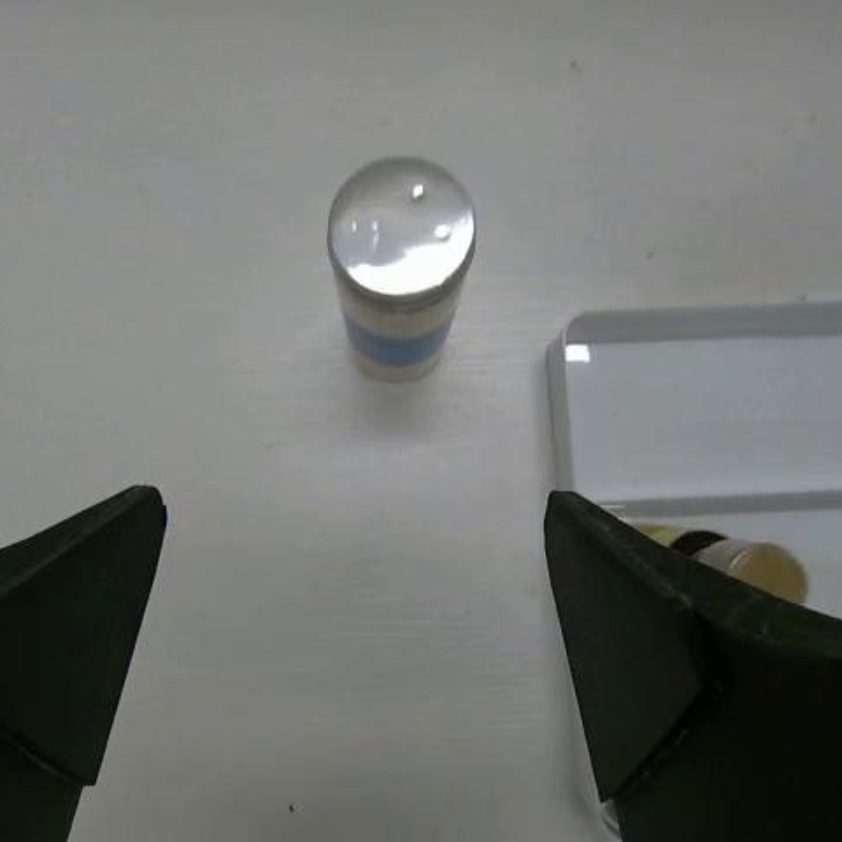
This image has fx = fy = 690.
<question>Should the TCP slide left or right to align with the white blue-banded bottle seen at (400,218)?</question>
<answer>right</answer>
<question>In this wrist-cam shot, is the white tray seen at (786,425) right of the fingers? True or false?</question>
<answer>true</answer>
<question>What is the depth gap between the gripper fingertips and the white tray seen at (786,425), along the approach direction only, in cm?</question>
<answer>approximately 16.9 cm</answer>
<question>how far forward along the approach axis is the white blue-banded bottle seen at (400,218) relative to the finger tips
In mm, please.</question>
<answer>approximately 147 mm</answer>
